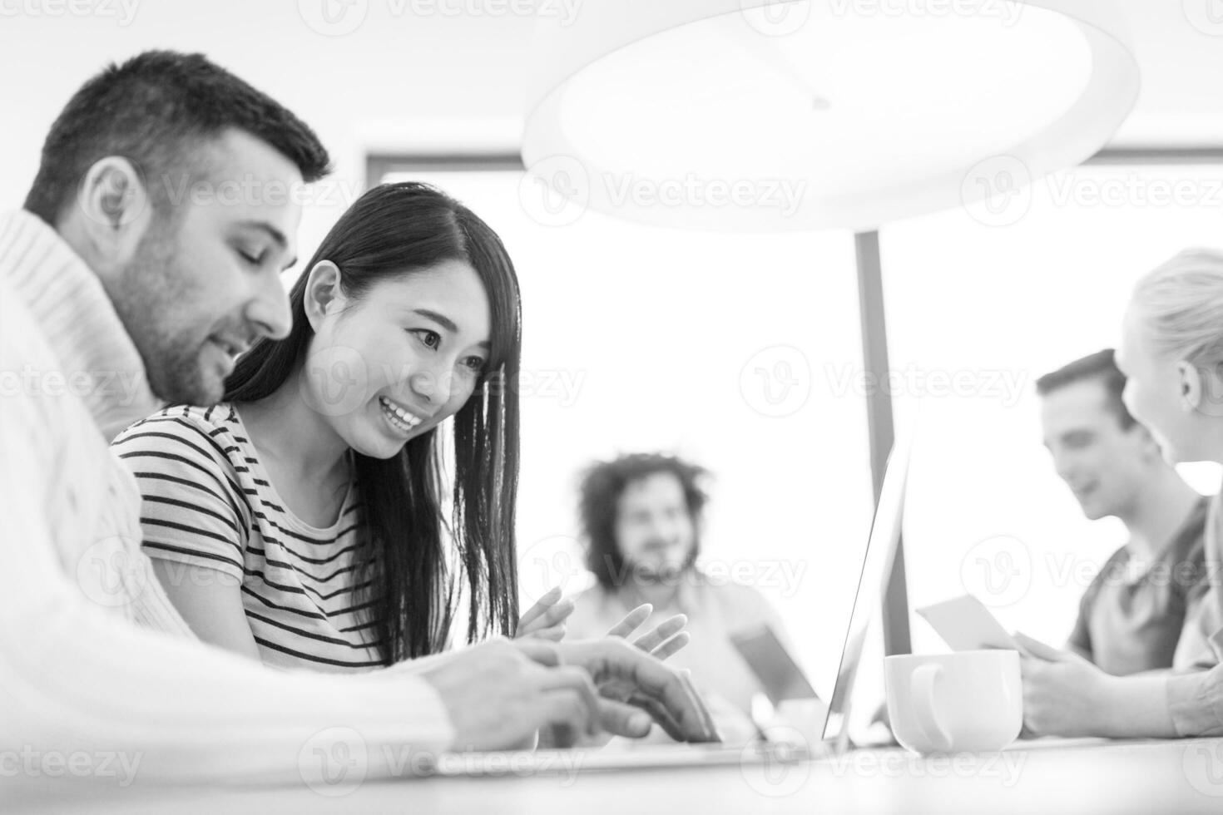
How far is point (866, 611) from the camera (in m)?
0.78
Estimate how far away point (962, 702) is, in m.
0.72
